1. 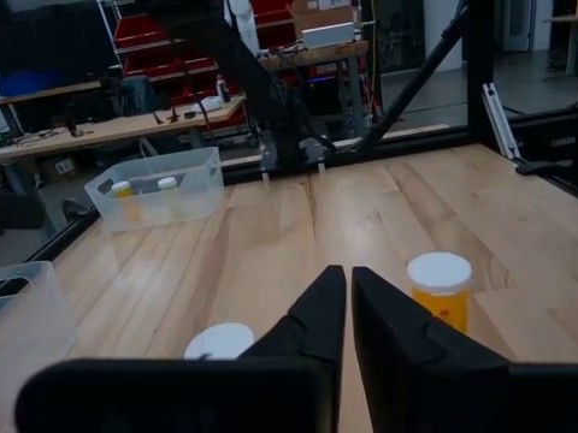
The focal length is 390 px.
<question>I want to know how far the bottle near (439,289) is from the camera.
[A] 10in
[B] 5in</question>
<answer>A</answer>
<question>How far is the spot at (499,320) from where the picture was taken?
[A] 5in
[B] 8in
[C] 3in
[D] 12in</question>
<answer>D</answer>
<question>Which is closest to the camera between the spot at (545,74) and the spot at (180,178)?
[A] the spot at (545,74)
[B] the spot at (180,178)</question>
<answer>B</answer>
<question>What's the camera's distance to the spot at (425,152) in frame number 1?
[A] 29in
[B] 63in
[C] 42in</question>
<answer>A</answer>
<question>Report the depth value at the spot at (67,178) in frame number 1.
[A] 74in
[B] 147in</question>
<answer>B</answer>
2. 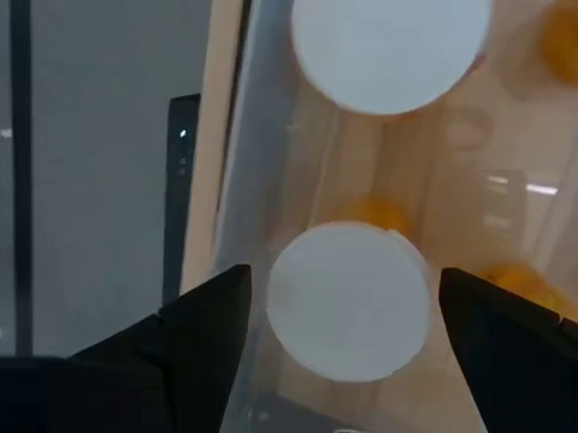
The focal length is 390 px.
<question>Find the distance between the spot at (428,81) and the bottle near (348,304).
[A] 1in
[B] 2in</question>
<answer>B</answer>
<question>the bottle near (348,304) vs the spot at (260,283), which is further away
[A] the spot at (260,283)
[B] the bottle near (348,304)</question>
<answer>A</answer>
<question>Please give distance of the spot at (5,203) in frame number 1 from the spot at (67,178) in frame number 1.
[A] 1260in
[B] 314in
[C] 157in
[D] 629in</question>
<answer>C</answer>
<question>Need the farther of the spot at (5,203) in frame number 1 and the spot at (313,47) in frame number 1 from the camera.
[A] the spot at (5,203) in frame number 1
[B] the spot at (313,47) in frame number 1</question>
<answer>B</answer>
